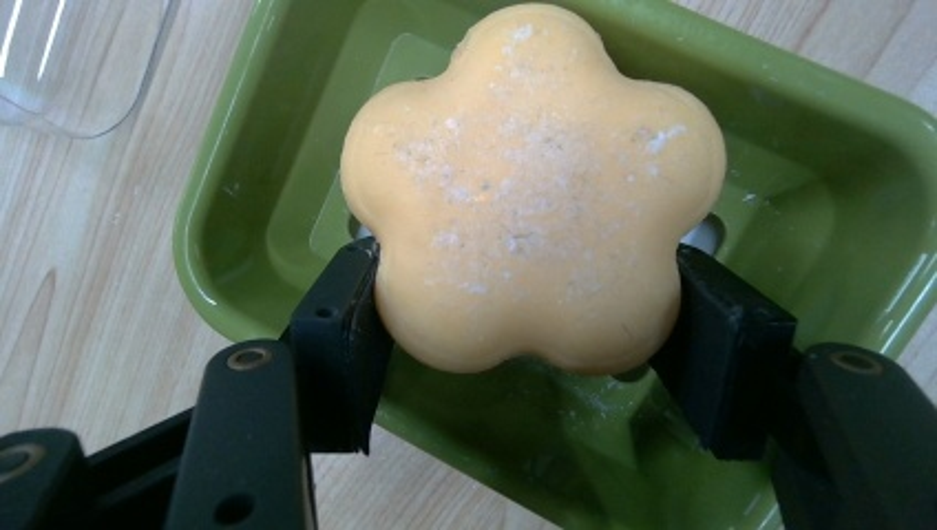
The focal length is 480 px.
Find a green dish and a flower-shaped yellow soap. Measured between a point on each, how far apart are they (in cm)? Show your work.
Green dish: at (577, 442), depth ≈ 10.6 cm
Flower-shaped yellow soap: at (535, 164), depth ≈ 6.5 cm
Gap in the image plane ≈ 5.5 cm
Depth gap = 10.6 − 6.5 = 4.1 cm
Total distance = √(gap in the image plane² + depth gap²) = √(5.5² + 4.1²) = 6.9 cm
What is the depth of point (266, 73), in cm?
8.6
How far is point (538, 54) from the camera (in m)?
0.065
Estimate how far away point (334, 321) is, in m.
0.069
